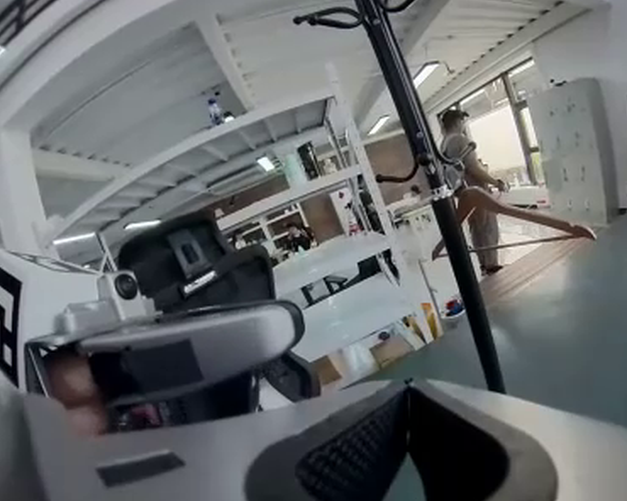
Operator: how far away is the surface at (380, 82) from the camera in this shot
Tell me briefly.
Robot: 346.3cm.
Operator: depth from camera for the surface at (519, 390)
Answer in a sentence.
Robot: It's roughly 79.4cm from the lens.
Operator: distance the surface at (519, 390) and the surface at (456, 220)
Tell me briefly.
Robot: About 97.4cm apart.
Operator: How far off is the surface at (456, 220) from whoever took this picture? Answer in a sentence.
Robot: The surface at (456, 220) sits about 46.4cm away.
